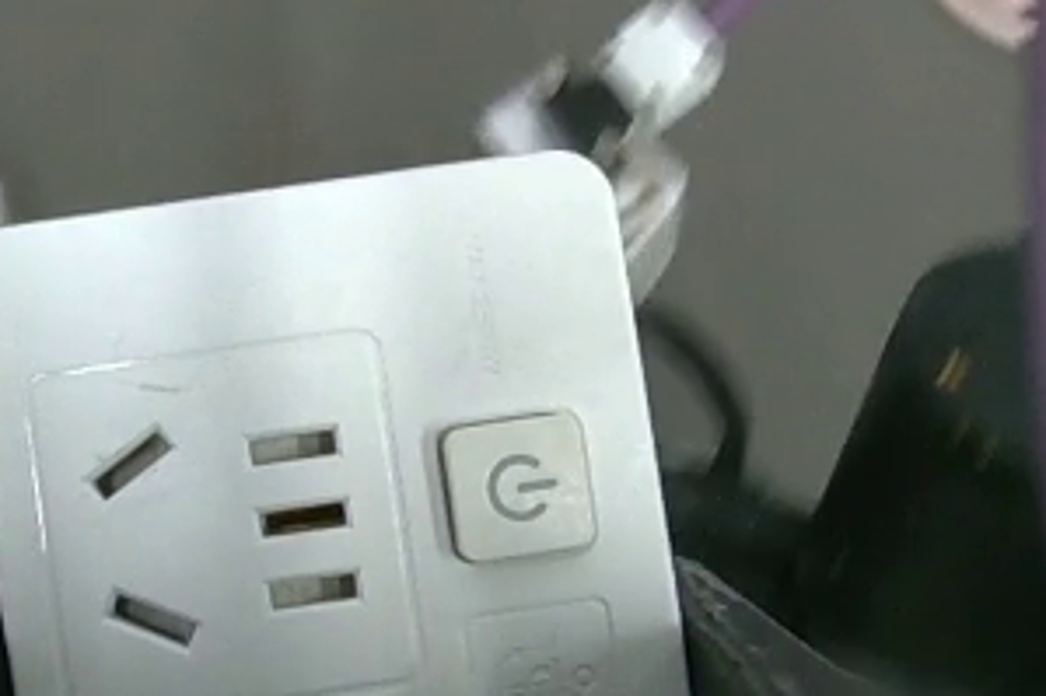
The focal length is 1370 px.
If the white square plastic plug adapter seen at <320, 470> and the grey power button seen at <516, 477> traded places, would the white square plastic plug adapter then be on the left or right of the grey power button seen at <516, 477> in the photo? right
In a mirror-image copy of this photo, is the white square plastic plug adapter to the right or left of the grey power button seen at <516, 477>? right
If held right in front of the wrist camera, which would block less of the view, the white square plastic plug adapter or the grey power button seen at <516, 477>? the grey power button
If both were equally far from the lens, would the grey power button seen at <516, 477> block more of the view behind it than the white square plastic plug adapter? no
